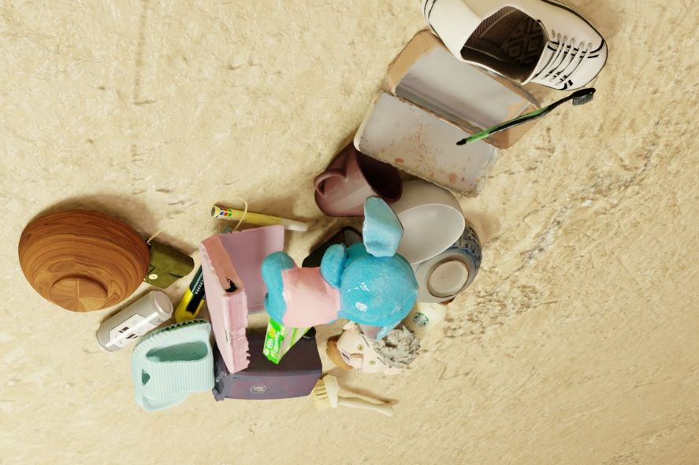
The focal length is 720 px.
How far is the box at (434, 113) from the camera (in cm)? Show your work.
Edge pixels: (390, 64), (516, 142)
Physical span ≈ 17.4 cm
Apparent span = √((516 - 390)² + (142 - 64)²) = 148 px
Depth = focal length · physical span / apparent span = 720 · 17.4 / 148 = 84.6 cm
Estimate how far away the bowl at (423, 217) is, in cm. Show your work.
Edge pixels: (417, 179), (417, 264)
Physical span ≈ 11.1 cm
Apparent span = 264 - 179 = 85 px
Depth = focal length · physical span / apparent span = 720 · 11.1 / 85 = 94.0 cm
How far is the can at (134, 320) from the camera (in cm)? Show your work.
Edge pixels: (98, 344), (169, 298)
Physical span ≈ 11.3 cm
Apparent span = √((169 - 98)² + (344 - 298)²) = 85 px
Depth = focal length · physical span / apparent span = 720 · 11.3 / 85 = 95.7 cm
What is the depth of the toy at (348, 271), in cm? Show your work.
Edge pixels: (261, 273), (414, 274)
Physical span ≈ 18.4 cm
Apparent span = √((414 - 261)² + (274 - 273)²) = 153 px
Depth = focal length · physical span / apparent span = 720 · 18.4 / 153 = 86.6 cm
